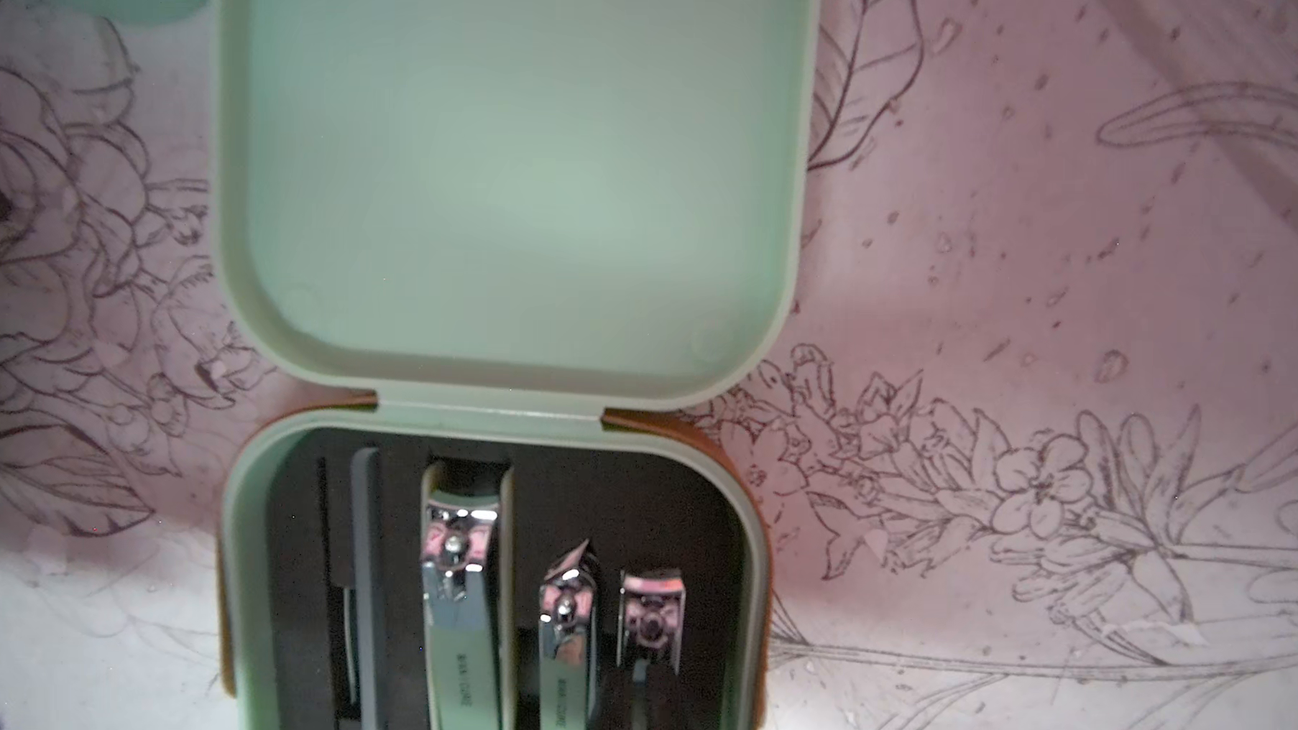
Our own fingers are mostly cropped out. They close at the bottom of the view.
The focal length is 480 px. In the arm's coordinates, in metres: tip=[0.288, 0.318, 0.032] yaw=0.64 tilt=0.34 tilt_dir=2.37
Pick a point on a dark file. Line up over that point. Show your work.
Dark file: at (369, 631)
Where the gripper would land: (640, 694)
Gap right in the image: about -0.059 m
Gap up in the image: about 0.006 m
Image right, in the arm's axes = (cos(yaw), sin(yaw)) = (cos(0.64), sin(0.64)) = (0.802, 0.597)
Image up, in the arm's axes = (-sin(yaw), cos(yaw)) = (-0.597, 0.802)
Move = gap right * image right + gap up * image up = -0.059 * (0.802, 0.597) + 0.006 * (-0.597, 0.802) = (-0.051, -0.030) m
Target = tip + move = (0.288, 0.318) + (-0.051, -0.030) = (0.237, 0.288) m
Length of the move = sqrt((-0.051)^2 + (-0.030)^2) = 0.059 m
Already lined up (within 0.02 m)? 0.059 >= 0.02, so no
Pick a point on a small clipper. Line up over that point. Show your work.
Small clipper: at (650, 608)
Where the gripper would land: (640, 694)
Gap right in the image: about 0.002 m
Gap up in the image: about 0.014 m
Image right, in the arm's axes = (cos(yaw), sin(yaw)) = (cos(0.64), sin(0.64)) = (0.802, 0.597)
Image up, in the arm's axes = (-sin(yaw), cos(yaw)) = (-0.597, 0.802)
Move = gap right * image right + gap up * image up = 0.002 * (0.802, 0.597) + 0.014 * (-0.597, 0.802) = (-0.007, 0.012) m
Target = tip + move = (0.288, 0.318) + (-0.007, 0.012) = (0.281, 0.330) m
Length of the move = sqrt((-0.007)^2 + 0.012^2) = 0.014 m
Already lined up (within 0.02 m)? 0.014 < 0.02, so yes
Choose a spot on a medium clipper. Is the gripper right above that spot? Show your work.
Medium clipper: at (565, 654)
Where the gripper would land: (640, 694)
Gap right in the image: about -0.016 m
Gap up in the image: about 0.003 m
Image right, in the arm's axes = (cos(yaw), sin(yaw)) = (cos(0.64), sin(0.64)) = (0.802, 0.597)
Image up, in the arm's axes = (-sin(yaw), cos(yaw)) = (-0.597, 0.802)
Move = gap right * image right + gap up * image up = -0.016 * (0.802, 0.597) + 0.003 * (-0.597, 0.802) = (-0.015, -0.007) m
Target = tip + move = (0.288, 0.318) + (-0.015, -0.007) = (0.273, 0.311) m
Length of the move = sqrt((-0.015)^2 + (-0.007)^2) = 0.017 m
Lined up (within 0.02 m)? 0.017 < 0.02, so yes
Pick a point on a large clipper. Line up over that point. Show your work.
Large clipper: at (467, 670)
Where the gripper would land: (640, 694)
Gap right in the image: about -0.037 m
Gap up in the image: about -0.001 m
Image right, in the arm's axes = (cos(yaw), sin(yaw)) = (cos(0.64), sin(0.64)) = (0.802, 0.597)
Image up, in the arm's axes = (-sin(yaw), cos(yaw)) = (-0.597, 0.802)
Move = gap right * image right + gap up * image up = -0.037 * (0.802, 0.597) + (-0.001) * (-0.597, 0.802) = (-0.029, -0.023) m
Target = tip + move = (0.288, 0.318) + (-0.029, -0.023) = (0.259, 0.295) m
Length of the move = sqrt((-0.029)^2 + (-0.023)^2) = 0.037 m
Already lined up (within 0.02 m)? 0.037 >= 0.02, so no
